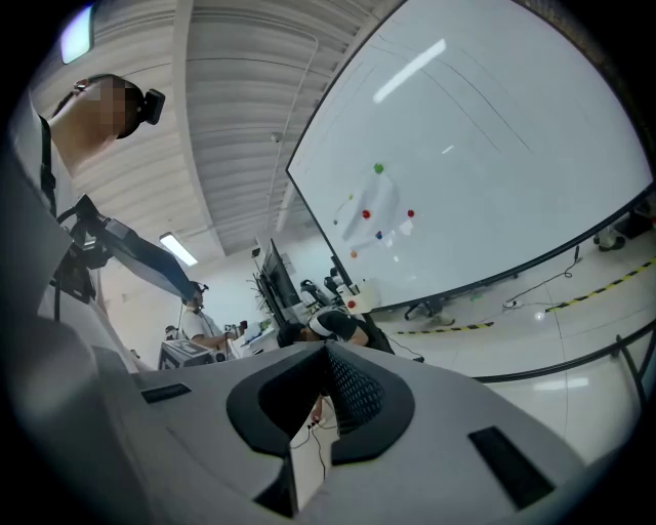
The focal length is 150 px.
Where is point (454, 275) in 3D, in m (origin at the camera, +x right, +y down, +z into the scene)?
(0.429, 0.054, 0.421)

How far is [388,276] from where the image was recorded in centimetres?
61.1

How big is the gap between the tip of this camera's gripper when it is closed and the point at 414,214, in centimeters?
51.5

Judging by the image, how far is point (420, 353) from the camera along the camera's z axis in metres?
1.252

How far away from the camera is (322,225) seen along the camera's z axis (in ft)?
2.660

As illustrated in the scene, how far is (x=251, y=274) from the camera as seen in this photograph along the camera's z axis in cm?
374.6

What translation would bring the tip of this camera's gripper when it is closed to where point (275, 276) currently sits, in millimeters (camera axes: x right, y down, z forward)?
(-591, 159, 1722)

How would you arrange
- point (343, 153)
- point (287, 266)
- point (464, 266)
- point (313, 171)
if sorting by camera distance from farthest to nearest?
point (287, 266)
point (313, 171)
point (343, 153)
point (464, 266)

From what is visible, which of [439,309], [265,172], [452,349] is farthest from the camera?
[265,172]

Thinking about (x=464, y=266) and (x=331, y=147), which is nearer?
(x=464, y=266)

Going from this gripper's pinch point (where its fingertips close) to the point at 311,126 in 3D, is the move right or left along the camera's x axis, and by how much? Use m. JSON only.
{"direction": "left", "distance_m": 0.060}

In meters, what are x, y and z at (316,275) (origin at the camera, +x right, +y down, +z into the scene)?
(-0.213, 0.426, 3.999)

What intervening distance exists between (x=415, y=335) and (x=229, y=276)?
157.64 inches

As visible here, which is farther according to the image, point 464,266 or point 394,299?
point 394,299

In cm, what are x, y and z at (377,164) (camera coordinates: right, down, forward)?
(19.4, -34.4, 49.6)

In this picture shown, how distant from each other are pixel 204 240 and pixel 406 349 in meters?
3.936

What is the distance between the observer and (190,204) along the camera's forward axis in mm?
1892

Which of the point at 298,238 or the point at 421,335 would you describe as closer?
the point at 421,335

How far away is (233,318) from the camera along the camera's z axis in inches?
126.54

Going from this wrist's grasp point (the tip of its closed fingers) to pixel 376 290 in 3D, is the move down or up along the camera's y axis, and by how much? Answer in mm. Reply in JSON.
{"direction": "down", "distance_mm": 91}

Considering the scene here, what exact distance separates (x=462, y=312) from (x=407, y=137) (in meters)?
1.832

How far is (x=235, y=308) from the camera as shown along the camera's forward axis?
10.866 ft

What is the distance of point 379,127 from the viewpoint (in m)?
0.432

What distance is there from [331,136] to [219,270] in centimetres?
403.7

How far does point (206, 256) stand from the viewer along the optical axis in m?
3.325

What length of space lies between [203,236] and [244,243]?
1323 millimetres

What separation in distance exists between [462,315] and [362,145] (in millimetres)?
1854
